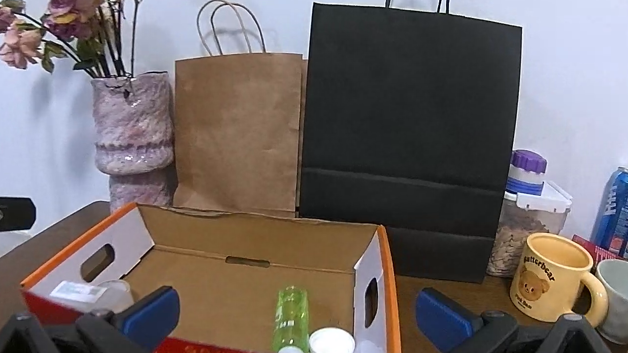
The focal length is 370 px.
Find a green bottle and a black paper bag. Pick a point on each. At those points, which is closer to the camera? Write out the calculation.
Green bottle: at (291, 331), depth ≈ 30.2 cm
Black paper bag: at (413, 95), depth ≈ 38.7 cm
Compare the depths: 30.2 < 38.7
Closer: green bottle
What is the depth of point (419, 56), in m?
0.372
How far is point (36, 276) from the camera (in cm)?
27.7
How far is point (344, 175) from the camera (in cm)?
43.5
